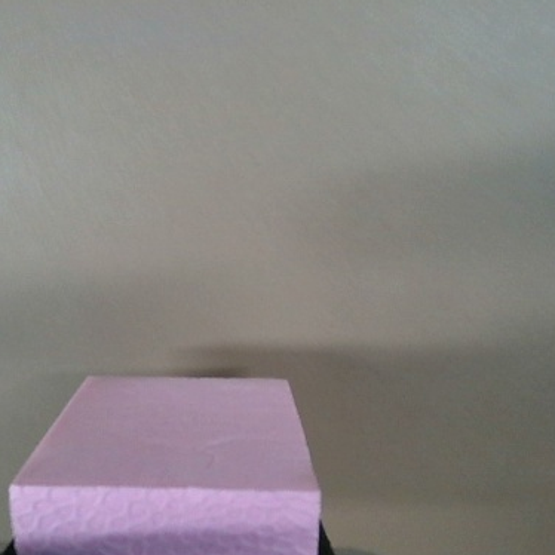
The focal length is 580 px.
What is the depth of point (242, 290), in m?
0.21
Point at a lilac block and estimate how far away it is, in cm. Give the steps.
Position in the image: (168, 497)
Endpoints: (12, 520), (318, 520)
Apparent size = 318 - 12 = 306 px
Real size ~ 5.9 cm
Depth = focal length * real size / apparent size = 580 * 5.9 / 306 = 11.2 cm
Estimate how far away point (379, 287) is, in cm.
20.1
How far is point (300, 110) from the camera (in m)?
0.19
